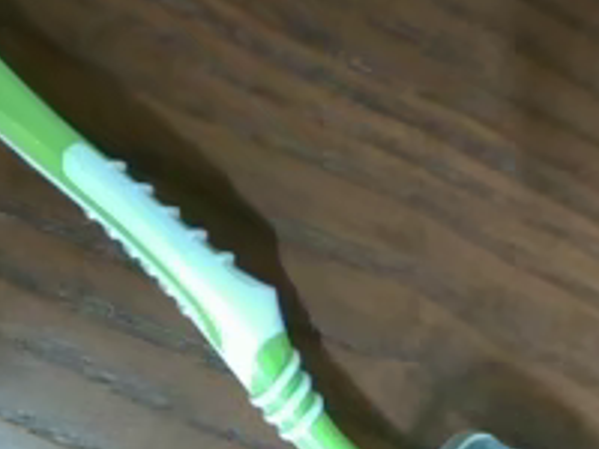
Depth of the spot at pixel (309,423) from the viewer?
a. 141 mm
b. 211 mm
a
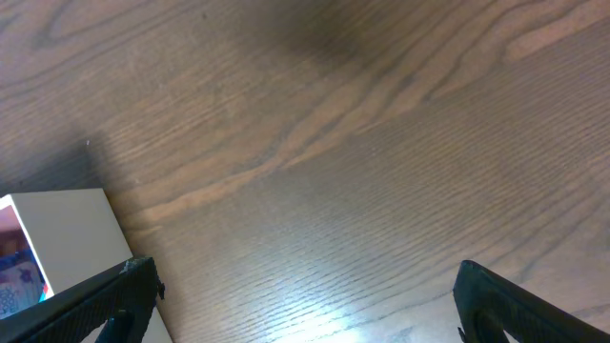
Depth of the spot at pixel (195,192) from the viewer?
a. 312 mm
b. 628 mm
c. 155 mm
a
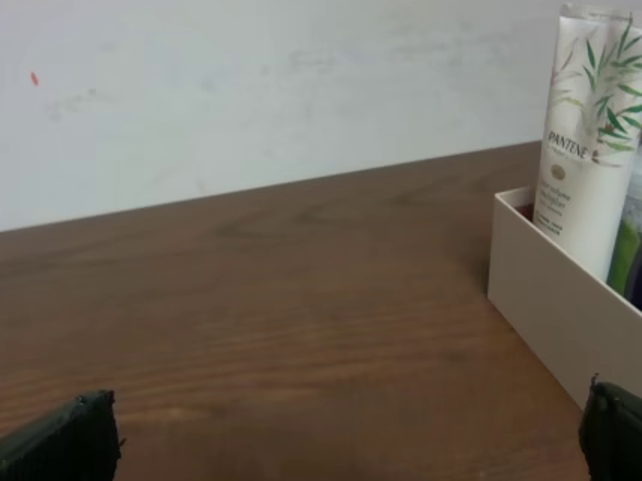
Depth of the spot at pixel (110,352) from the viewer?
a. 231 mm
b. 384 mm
b
